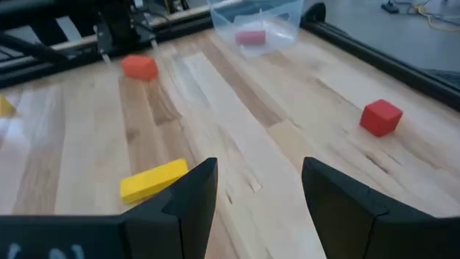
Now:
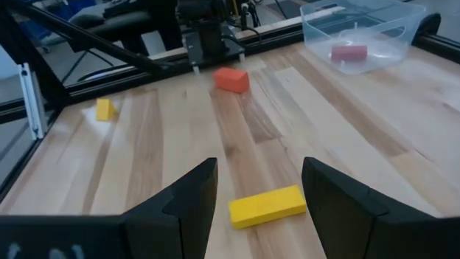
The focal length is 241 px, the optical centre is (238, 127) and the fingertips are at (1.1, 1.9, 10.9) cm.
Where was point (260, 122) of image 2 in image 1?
[163, 107]
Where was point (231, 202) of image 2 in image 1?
[123, 179]
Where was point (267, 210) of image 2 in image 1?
[154, 182]
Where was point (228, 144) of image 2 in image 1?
[130, 129]
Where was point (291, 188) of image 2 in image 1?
[178, 161]
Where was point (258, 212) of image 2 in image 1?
[145, 185]
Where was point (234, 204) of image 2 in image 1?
[125, 180]
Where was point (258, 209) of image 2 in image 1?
[145, 182]
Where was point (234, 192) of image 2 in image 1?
[129, 171]
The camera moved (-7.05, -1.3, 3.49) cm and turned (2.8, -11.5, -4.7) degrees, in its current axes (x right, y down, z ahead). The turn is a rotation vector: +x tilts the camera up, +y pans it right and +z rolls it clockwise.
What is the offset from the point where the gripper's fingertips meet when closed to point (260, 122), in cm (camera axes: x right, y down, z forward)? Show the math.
In image 1: (163, 107)
Lens distortion: small
Without the rotation = (163, 107) rotated by (-2.8, 11.5, 4.7) degrees = (215, 116)
Shift in x = 215 - 260 = -45 px
Pixels from centre = 215 - 238 = -23 px
Depth = (focal length * move right - pixels from centre * move ahead) / shift = (241 * (-7.05) - (-23) * 3.49) / (-45) = (-1699.05 - (-80.27)) / (-45) = -1618.78 / (-45) = 36.0 cm
Right of the camera = (x - centre x) * depth / focal length = (260 - 238) * 36.0 / 241 = 3.3 cm
Down from the camera = (y - centre y) * depth / focal length = (122 - 127) * 36.0 / 241 = -0.7 cm
Offset = (right, down, depth) - fingertips = (3.3, -0.7, 36.0) - (1.1, 1.9, 10.9) = (2.2, -2.6, 25.1) cm
Is that point where the fingertips would close? no
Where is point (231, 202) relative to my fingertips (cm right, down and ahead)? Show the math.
In image 1: (123, 179)
Lens distortion: small
Without the rotation = (123, 179) rotated by (-2.8, 11.5, 4.7) degrees = (173, 180)
Shift in x = 173 - 231 = -58 px
Pixels from centre = 173 - 238 = -65 px
Depth = (focal length * move right - pixels from centre * move ahead) / shift = (241 * (-7.05) - (-65) * 3.49) / (-58) = (-1699.05 - (-226.85)) / (-58) = -1472.2 / (-58) = 25.4 cm
Right of the camera = (x - centre x) * depth / focal length = (231 - 238) * 25.4 / 241 = -0.7 cm
Down from the camera = (y - centre y) * depth / focal length = (202 - 127) * 25.4 / 241 = 7.9 cm
Offset = (right, down, depth) - fingertips = (-0.7, 7.9, 25.4) - (1.1, 1.9, 10.9) = (-1.8, 6.0, 14.5) cm
Is that point where the fingertips would close? no
